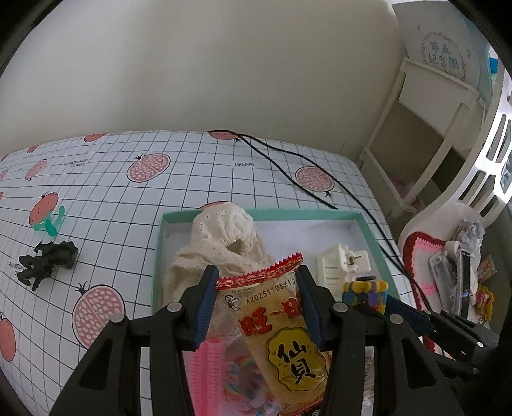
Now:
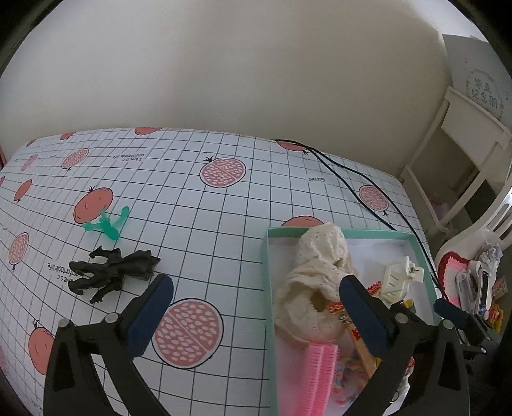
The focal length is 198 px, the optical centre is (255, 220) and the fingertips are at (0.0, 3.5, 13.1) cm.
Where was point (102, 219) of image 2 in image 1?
[46, 219]
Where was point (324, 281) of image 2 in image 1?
[202, 263]
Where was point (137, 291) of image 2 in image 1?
[65, 279]
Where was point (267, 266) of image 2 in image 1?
[157, 251]
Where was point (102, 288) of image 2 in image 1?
[38, 276]
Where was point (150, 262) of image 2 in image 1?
[71, 252]
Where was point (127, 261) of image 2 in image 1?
[53, 251]
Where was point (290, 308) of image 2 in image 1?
[175, 295]
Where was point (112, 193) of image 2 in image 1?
[57, 196]
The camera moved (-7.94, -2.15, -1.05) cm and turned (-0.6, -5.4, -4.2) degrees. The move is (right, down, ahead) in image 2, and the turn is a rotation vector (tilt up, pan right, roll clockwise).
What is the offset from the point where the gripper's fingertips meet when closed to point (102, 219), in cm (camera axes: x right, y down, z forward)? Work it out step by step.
Same point in image 1: (46, 219)
Lens distortion: too large to triangulate
Estimated depth ≈ 17.9 cm
Right of the camera ≈ -17.8 cm
Down from the camera ≈ -0.2 cm
From the fingertips = (right, down, depth) − fingertips = (-17.8, -0.2, 17.9) − (0.0, 3.5, 13.1) = (-17.8, -3.7, 4.8) cm
If I closed now, would that point be between the fingertips? no
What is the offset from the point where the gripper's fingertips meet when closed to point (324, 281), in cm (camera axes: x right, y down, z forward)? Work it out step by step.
Same point in image 1: (202, 263)
Lens distortion: too large to triangulate
Estimated depth ≈ 14.0 cm
Right of the camera ≈ 5.3 cm
Down from the camera ≈ 4.7 cm
From the fingertips = (right, down, depth) − fingertips = (5.3, 4.7, 14.0) − (0.0, 3.5, 13.1) = (5.3, 1.2, 0.9) cm
If I closed now, would that point be between the fingertips? no
